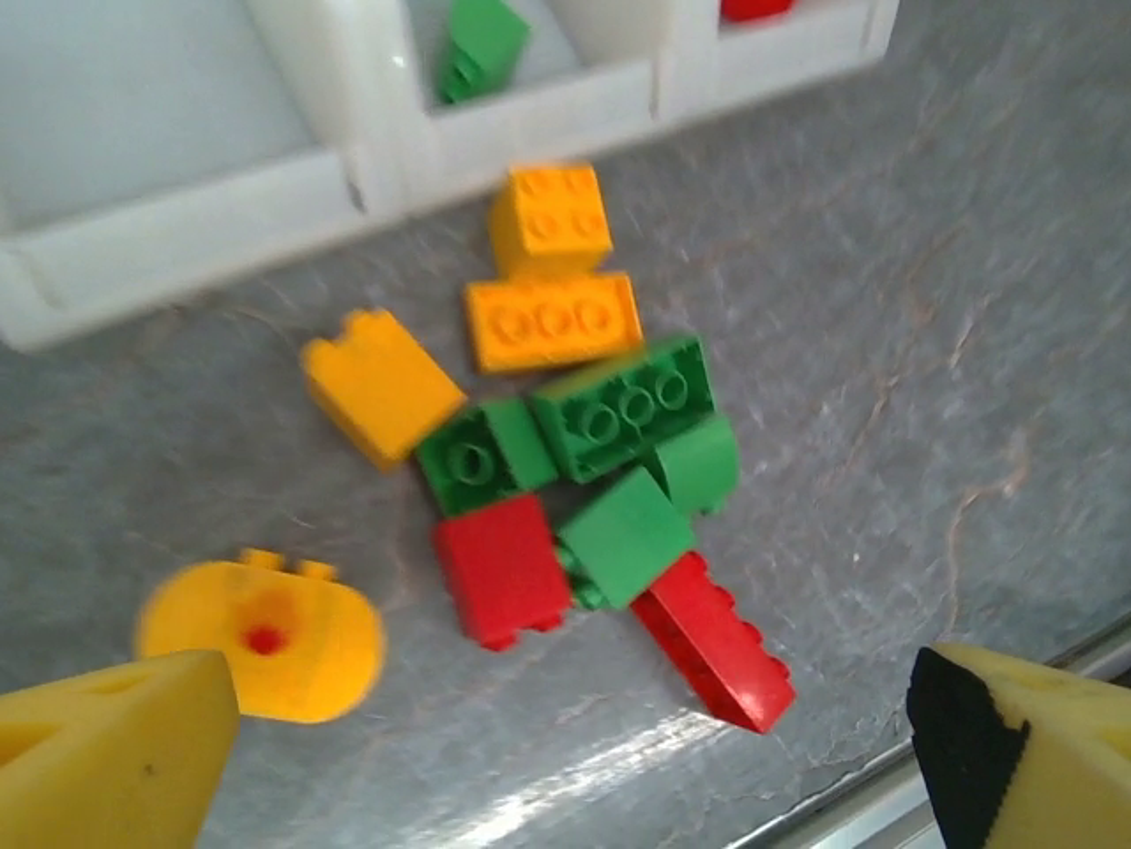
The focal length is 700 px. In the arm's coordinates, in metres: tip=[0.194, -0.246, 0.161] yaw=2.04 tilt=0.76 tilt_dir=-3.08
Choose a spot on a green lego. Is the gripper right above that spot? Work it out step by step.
Green lego: at (488, 455)
Spot straight below the gripper: (412, 632)
Error right in the image ≈ 0.020 m
Error up in the image ≈ 0.056 m
Image right, in the arm's axes = (cos(yaw), sin(yaw)) = (cos(2.04), sin(2.04)) = (-0.452, 0.892)
Image up, in the arm's axes = (-sin(yaw), cos(yaw)) = (-0.892, -0.452)
Move = error right × image right + error up × image up = 0.020 × (-0.452, 0.892) + 0.056 × (-0.892, -0.452) = (-0.059, -0.007) m
Target = tip + move = (0.194, -0.246) + (-0.059, -0.007) = (0.135, -0.253) m
Length of the move = √((-0.059)² + (-0.007)²) = 0.059 m
Lined up (within 0.02 m)? 0.059 ≥ 0.02, so no
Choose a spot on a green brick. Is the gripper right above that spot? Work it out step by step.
Green brick: at (614, 407)
Spot straight below the gripper: (412, 632)
Error right in the image ≈ 0.064 m
Error up in the image ≈ 0.076 m
Image right, in the arm's axes = (cos(yaw), sin(yaw)) = (cos(2.04), sin(2.04)) = (-0.452, 0.892)
Image up, in the arm's axes = (-sin(yaw), cos(yaw)) = (-0.892, -0.452)
Move = error right × image right + error up × image up = 0.064 × (-0.452, 0.892) + 0.076 × (-0.892, -0.452) = (-0.097, 0.023) m
Target = tip + move = (0.194, -0.246) + (-0.097, 0.023) = (0.097, -0.223) m
Length of the move = √((-0.097)² + 0.023²) = 0.100 m
Lined up (within 0.02 m)? 0.100 ≥ 0.02, so no
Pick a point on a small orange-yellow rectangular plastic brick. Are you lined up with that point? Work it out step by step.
Small orange-yellow rectangular plastic brick: at (375, 381)
Spot straight below the gripper: (412, 632)
Error right in the image ≈ -0.018 m
Error up in the image ≈ 0.077 m
Image right, in the arm's axes = (cos(yaw), sin(yaw)) = (cos(2.04), sin(2.04)) = (-0.452, 0.892)
Image up, in the arm's axes = (-sin(yaw), cos(yaw)) = (-0.892, -0.452)
Move = error right × image right + error up × image up = -0.018 × (-0.452, 0.892) + 0.077 × (-0.892, -0.452) = (-0.061, -0.051) m
Target = tip + move = (0.194, -0.246) + (-0.061, -0.051) = (0.133, -0.297) m
Length of the move = √((-0.061)² + (-0.051)²) = 0.080 m
Lined up (within 0.02 m)? 0.080 ≥ 0.02, so no
